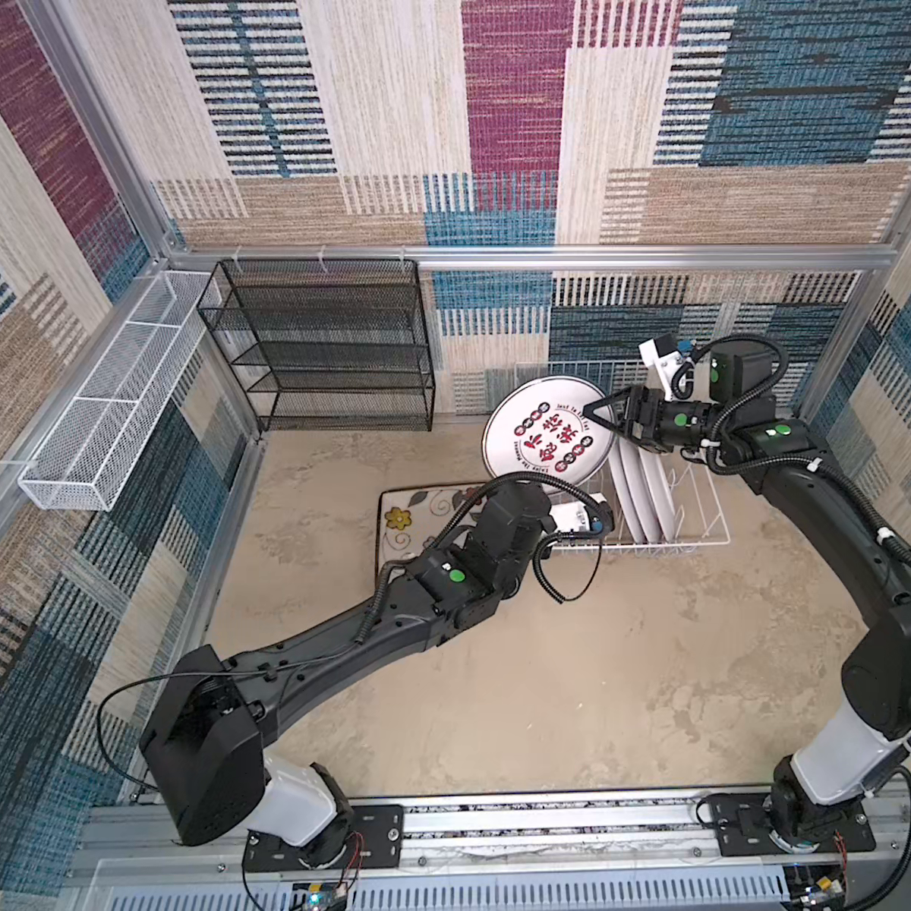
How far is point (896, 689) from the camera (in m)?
0.464
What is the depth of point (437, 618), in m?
0.531
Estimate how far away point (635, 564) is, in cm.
100.3
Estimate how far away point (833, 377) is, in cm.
116.3
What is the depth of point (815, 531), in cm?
55.5
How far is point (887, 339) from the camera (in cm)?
99.8
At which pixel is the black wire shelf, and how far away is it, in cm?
(326, 345), 112.1 cm
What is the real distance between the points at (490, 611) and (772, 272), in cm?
81.7
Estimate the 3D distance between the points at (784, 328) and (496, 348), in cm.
55.8
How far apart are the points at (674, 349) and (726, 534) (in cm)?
33.5
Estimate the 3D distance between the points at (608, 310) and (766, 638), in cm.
63.2
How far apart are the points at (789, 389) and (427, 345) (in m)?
0.768
